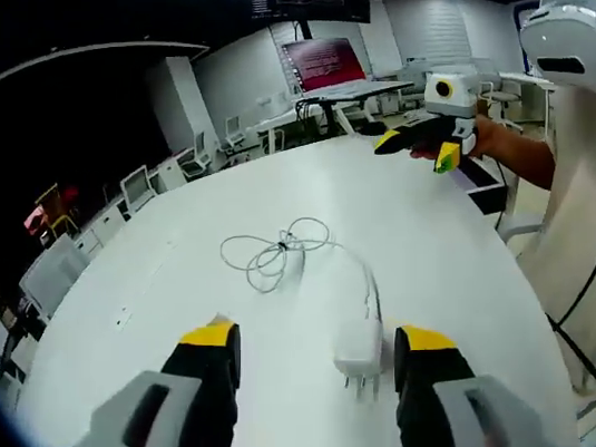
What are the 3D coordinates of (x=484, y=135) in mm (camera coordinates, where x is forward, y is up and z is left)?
(265, 137, -292)

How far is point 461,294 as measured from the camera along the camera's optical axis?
0.595 ft

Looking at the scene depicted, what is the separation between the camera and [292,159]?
70.1 centimetres

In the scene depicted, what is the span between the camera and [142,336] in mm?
278

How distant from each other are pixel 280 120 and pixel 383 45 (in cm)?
308.5

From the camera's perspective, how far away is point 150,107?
3422mm

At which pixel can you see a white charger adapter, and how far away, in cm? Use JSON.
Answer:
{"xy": [359, 347], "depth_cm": 15.6}

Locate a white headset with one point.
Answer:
(574,35)

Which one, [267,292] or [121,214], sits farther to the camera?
[121,214]

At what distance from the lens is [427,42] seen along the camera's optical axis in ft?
9.141

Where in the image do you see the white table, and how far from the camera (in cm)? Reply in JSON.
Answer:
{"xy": [162, 274], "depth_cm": 40.7}

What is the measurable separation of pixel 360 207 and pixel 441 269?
0.177 meters

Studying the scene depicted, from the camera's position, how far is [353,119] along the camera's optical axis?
2250 millimetres

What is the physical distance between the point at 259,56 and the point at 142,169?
3099mm

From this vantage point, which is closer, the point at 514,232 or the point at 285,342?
the point at 285,342

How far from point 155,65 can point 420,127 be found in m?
4.701

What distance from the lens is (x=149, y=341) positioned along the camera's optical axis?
265 mm

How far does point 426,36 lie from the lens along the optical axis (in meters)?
2.718

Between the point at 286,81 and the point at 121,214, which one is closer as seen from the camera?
the point at 121,214

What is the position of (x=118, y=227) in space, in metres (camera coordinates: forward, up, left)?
(1.870, -0.063, 1.820)

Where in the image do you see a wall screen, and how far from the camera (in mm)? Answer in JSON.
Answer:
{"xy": [323, 60], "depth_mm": 747}
